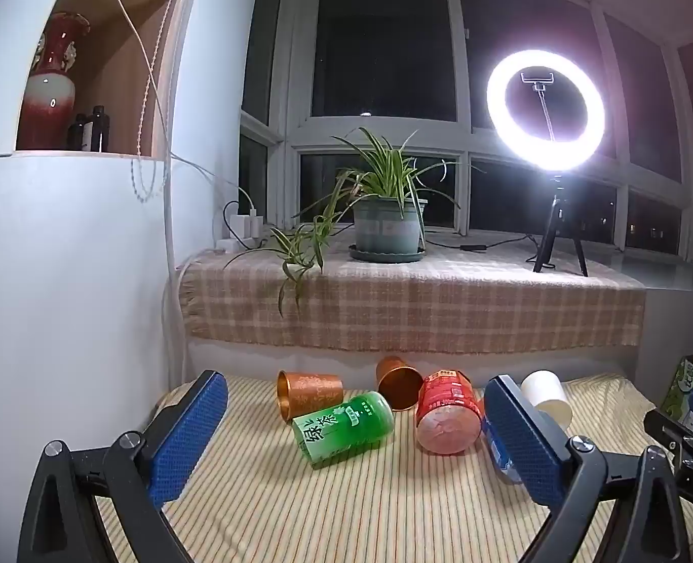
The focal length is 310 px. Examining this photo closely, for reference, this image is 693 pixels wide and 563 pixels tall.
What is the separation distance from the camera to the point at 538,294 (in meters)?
0.452

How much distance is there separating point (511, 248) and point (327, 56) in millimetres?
1037

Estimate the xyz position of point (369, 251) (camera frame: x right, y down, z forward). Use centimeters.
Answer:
(4.3, -5.6, 57.7)

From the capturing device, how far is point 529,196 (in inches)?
44.81

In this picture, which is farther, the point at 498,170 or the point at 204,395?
the point at 498,170

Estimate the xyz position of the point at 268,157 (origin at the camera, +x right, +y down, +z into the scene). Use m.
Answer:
(-0.303, -0.481, 1.121)

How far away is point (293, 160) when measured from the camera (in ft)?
3.812

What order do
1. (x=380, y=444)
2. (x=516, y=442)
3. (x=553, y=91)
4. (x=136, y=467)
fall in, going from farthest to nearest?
(x=553, y=91)
(x=380, y=444)
(x=516, y=442)
(x=136, y=467)

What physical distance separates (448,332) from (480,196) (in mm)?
876

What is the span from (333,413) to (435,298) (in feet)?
0.777

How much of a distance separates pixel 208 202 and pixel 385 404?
0.542 m

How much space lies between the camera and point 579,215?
44.75 inches

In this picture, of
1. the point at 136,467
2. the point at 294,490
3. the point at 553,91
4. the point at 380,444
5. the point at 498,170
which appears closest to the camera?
the point at 136,467

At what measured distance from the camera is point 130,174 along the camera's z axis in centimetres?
37.5

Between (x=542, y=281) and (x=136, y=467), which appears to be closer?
(x=136, y=467)

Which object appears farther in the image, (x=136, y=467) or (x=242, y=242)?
(x=242, y=242)

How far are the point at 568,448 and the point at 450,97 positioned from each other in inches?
51.61

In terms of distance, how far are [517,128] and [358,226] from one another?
0.383m

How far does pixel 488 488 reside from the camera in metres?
0.272

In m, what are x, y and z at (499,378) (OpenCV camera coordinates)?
(0.054, 0.034, 0.097)

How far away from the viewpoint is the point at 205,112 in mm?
548

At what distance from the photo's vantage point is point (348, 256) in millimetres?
594

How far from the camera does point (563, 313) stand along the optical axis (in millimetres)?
454
